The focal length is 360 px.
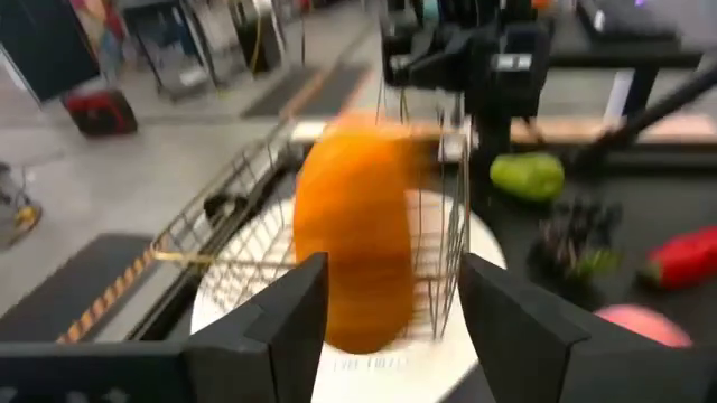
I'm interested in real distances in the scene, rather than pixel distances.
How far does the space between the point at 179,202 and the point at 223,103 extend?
5.442ft

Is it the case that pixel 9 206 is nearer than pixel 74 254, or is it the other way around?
pixel 74 254

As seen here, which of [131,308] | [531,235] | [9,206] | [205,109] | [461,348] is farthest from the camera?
[205,109]

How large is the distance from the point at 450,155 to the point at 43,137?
426.4 centimetres

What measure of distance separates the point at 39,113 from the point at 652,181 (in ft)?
17.117

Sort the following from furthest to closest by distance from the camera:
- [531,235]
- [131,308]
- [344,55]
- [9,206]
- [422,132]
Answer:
1. [344,55]
2. [9,206]
3. [131,308]
4. [422,132]
5. [531,235]

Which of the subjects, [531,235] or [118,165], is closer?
[531,235]

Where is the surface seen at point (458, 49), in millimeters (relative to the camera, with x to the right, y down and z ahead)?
(92, -147, 343)

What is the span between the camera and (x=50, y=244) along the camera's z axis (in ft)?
6.737

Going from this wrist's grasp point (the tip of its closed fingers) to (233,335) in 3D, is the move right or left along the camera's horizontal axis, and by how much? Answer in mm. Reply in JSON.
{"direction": "left", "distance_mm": 31}

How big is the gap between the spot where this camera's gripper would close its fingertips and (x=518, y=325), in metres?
0.043

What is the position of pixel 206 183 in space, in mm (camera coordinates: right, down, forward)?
(-1017, -143, 2372)

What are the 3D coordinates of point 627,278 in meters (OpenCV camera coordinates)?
(0.281, 0.077, 0.378)

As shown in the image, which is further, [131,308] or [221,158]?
[221,158]

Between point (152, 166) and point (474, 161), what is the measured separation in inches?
107.17

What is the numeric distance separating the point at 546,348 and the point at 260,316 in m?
0.052

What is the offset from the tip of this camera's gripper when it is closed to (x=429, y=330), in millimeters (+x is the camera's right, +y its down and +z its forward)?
(57, 106, 250)

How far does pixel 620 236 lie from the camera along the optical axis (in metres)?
0.426

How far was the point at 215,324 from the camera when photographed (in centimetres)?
6.3

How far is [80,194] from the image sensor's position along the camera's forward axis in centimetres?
248.4

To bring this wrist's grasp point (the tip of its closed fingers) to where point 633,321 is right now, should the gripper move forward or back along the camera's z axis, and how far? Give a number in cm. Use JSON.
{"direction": "forward", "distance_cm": 17.4}

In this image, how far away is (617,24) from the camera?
798 mm

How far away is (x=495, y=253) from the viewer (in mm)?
429

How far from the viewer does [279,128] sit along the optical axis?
2.895 meters

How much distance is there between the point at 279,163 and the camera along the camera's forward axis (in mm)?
656

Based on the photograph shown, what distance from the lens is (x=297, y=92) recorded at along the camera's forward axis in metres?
3.498

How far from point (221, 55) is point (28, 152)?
2.054 meters
